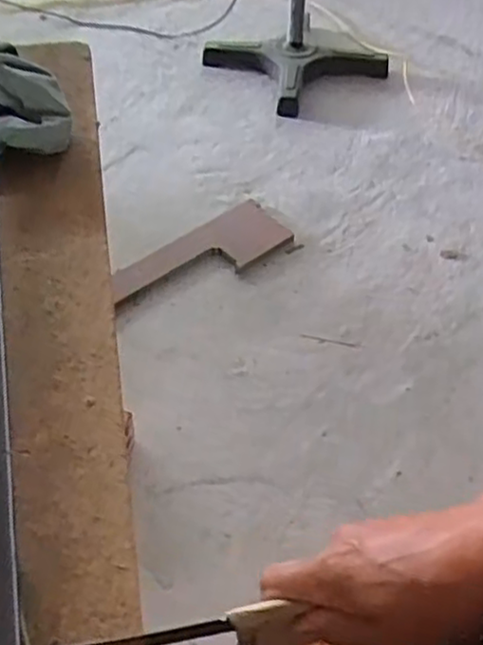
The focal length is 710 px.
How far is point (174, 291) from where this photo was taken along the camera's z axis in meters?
1.31

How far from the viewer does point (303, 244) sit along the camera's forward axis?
1.41 m

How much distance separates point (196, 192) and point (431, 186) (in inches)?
19.96

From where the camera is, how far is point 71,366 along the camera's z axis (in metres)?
0.52

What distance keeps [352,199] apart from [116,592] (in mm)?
1208

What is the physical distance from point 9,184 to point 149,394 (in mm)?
564

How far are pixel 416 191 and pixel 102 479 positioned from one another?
1.22 m

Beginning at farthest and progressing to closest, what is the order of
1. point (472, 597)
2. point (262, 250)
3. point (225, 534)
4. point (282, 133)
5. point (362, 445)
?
point (282, 133) > point (262, 250) > point (362, 445) > point (225, 534) > point (472, 597)

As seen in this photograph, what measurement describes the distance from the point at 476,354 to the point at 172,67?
0.99 metres

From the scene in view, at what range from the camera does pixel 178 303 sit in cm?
129.3

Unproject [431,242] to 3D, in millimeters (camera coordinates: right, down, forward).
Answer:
(382, -161, 1436)

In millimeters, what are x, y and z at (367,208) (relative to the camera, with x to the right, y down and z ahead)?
(264, -239, 1492)

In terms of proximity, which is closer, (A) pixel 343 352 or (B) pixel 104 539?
(B) pixel 104 539

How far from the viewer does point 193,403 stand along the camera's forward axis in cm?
116.3

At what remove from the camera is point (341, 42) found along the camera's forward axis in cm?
192.0

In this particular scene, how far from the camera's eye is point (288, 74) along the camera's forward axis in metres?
1.65

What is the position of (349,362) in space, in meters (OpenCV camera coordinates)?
(0.186, 0.068, 1.233)

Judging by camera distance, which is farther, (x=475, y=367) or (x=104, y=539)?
(x=475, y=367)

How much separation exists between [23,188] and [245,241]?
76.3cm

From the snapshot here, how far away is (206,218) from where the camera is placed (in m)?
1.43

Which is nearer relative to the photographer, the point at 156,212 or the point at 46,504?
the point at 46,504

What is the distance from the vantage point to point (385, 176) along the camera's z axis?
155.2 centimetres

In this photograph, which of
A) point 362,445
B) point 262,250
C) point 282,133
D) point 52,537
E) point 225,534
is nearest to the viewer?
point 52,537
